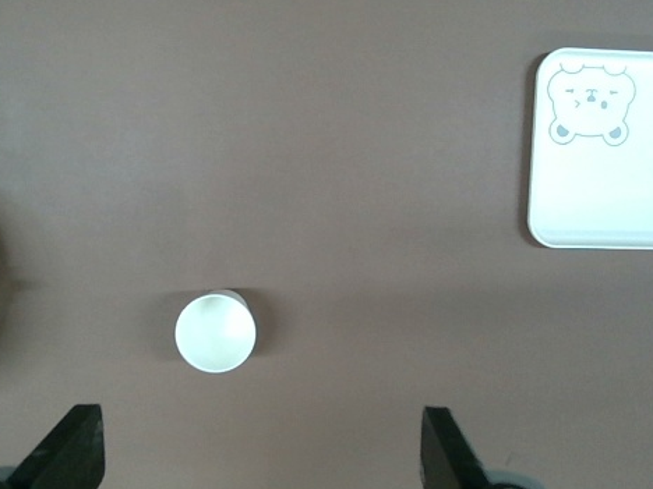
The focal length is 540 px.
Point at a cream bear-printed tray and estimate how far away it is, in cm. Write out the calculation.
Location: (634, 159)
Opposite edges: (632, 247), (636, 52)
Span in the image = √((636 − 632)² + (247 − 52)²) = 195 px
Real span ≈ 22.1 cm
Depth = focal length × real span ÷ span in the image = 540 × 22.1 ÷ 195 = 61.2 cm
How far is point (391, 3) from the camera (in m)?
0.586
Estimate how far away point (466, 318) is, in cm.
62.0
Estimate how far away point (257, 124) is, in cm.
59.0
